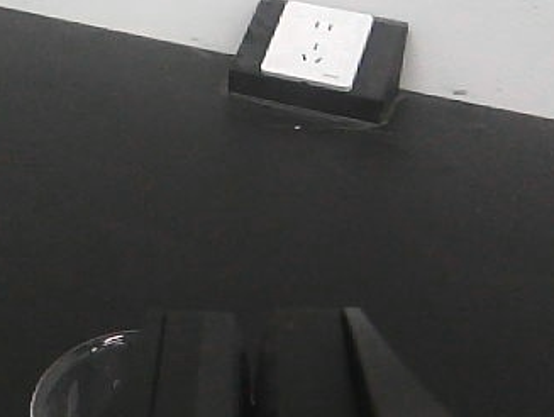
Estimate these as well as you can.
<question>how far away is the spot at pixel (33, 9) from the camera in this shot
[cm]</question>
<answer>90.6 centimetres.</answer>
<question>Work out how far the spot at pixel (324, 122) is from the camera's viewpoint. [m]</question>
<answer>0.737 metres.</answer>
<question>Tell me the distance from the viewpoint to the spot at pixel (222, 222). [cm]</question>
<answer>58.5 centimetres.</answer>
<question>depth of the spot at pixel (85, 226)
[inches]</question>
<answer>22.2 inches.</answer>
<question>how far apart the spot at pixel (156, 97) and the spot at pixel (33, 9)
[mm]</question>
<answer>252 millimetres.</answer>
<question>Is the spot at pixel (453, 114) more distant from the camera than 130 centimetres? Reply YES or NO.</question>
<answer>NO.</answer>
